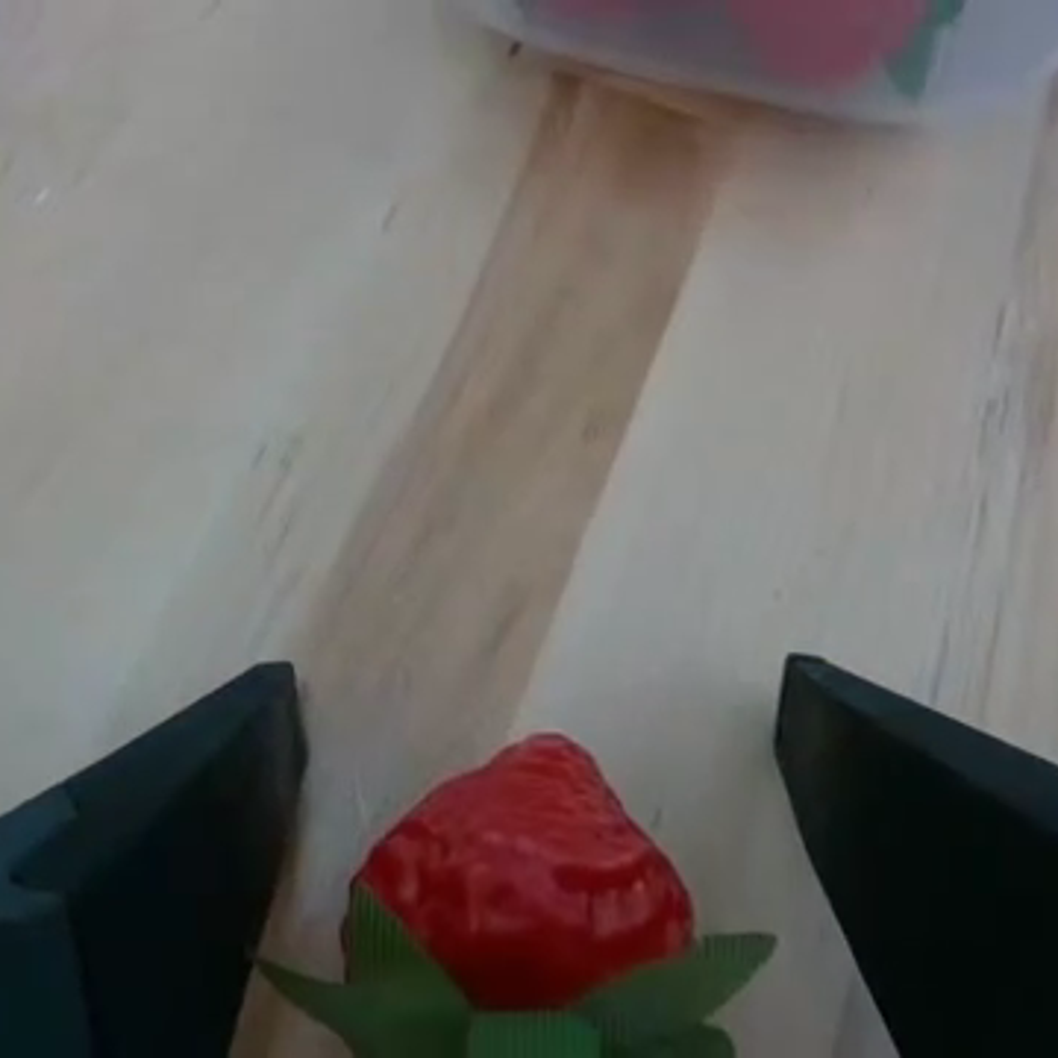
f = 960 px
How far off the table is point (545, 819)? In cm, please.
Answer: 2.7 cm
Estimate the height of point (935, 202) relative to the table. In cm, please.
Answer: 0.0 cm
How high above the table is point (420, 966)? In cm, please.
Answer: 2.7 cm
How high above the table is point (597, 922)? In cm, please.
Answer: 2.9 cm
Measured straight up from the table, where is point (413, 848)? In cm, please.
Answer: 2.5 cm
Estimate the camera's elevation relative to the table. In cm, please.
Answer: 10.6 cm
